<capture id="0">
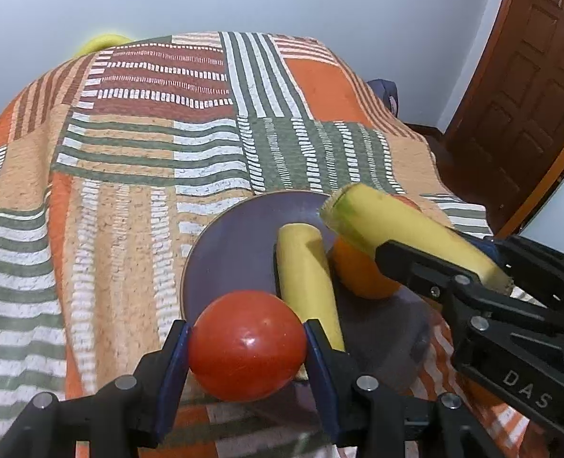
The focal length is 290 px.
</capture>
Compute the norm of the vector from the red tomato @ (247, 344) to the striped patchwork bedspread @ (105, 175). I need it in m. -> That's roughly 0.219 m.
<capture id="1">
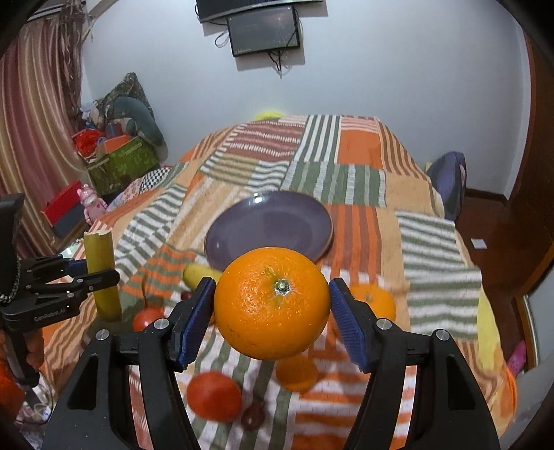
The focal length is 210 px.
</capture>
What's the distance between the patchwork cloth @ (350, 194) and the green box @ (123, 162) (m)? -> Roughly 1.476 m in a straight line.
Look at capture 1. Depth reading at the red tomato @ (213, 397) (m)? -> Depth: 0.126 m.
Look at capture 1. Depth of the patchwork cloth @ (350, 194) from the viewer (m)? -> 0.406 m, roughly.
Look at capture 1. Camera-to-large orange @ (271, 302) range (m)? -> It's about 0.091 m away.
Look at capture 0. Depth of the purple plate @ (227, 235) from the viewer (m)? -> It's roughly 0.222 m from the lens.
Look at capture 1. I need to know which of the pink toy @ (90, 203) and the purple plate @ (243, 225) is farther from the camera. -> The pink toy is further.
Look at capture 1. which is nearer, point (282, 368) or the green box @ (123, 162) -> That would be point (282, 368).
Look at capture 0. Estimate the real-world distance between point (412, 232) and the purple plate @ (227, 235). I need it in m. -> My estimate is 0.137 m.
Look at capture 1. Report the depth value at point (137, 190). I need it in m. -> Somewhere near 0.901 m.
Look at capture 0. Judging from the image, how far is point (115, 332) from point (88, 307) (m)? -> About 0.025 m apart.
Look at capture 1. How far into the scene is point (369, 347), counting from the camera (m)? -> Around 0.062 m.
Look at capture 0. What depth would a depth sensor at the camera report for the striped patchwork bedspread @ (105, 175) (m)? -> About 0.226 m.
